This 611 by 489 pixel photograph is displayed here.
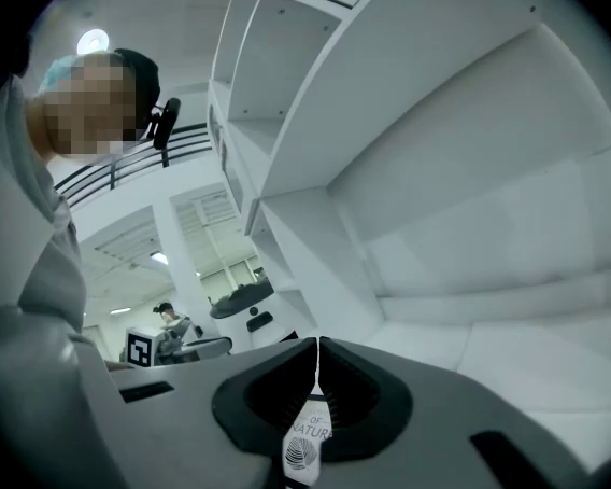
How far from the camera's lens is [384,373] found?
5.6cm

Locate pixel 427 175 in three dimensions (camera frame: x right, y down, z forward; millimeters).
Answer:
(274, -165, 302)

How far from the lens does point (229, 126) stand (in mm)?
451

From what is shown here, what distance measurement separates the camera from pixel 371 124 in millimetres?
281

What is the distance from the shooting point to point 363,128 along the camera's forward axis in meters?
0.29

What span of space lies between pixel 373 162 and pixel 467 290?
16.20 inches

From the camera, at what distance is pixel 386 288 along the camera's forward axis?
497 millimetres

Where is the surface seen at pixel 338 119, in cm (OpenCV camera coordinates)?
(5.2, -21.6, 24.0)

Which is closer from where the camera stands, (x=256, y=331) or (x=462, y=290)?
(x=462, y=290)

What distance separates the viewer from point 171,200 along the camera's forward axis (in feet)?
5.44

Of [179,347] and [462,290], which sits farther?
[462,290]

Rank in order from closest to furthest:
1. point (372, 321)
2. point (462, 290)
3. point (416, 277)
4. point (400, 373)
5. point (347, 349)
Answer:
point (400, 373) < point (347, 349) < point (462, 290) < point (416, 277) < point (372, 321)

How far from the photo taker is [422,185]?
1.050ft

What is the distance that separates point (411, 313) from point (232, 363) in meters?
0.50

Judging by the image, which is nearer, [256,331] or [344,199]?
[344,199]

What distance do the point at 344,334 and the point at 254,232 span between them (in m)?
0.48

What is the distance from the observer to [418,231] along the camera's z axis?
36.0cm

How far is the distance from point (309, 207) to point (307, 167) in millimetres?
139

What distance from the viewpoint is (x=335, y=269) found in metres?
0.47

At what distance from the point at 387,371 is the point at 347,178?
52.8 cm

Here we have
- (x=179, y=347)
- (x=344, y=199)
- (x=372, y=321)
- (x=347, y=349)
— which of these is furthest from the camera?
(x=344, y=199)

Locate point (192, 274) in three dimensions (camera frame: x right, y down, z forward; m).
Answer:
(-1.211, 0.294, 1.544)

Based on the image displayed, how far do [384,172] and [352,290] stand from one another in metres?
0.35
